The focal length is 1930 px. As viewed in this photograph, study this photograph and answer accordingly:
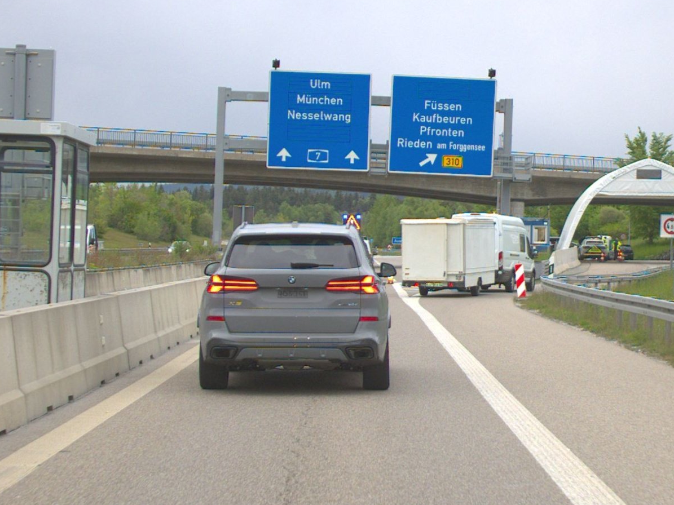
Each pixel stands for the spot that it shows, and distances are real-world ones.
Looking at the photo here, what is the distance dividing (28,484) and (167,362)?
41.1 feet

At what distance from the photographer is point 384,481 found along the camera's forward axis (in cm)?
1236

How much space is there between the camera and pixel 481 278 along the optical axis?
59630 millimetres

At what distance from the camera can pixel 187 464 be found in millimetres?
13382

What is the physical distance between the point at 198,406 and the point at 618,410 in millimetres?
3944

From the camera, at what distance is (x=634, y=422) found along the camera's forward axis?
1680 centimetres

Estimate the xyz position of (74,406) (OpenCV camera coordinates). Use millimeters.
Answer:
(-2399, 1396, 17753)

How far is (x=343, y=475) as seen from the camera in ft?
41.8

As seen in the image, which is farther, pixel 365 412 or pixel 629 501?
pixel 365 412

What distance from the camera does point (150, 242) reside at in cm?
6288

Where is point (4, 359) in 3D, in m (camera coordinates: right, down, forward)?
(-2.57, 0.83, 15.05)

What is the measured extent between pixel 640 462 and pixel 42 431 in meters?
5.00

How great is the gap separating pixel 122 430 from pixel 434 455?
2.97m

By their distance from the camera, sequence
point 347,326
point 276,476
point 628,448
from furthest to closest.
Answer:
point 347,326 > point 628,448 > point 276,476

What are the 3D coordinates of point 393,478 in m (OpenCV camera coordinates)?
(0.37, 1.47, 12.63)

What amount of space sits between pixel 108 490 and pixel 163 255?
4936 cm

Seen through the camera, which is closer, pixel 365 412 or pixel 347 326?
pixel 365 412

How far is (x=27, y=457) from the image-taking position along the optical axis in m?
13.7

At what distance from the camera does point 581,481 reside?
12536mm

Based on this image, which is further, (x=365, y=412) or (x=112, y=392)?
(x=112, y=392)

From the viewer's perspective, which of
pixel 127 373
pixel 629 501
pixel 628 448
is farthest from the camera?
pixel 127 373

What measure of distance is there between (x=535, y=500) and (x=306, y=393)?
840 centimetres

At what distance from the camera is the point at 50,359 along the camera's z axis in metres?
17.1
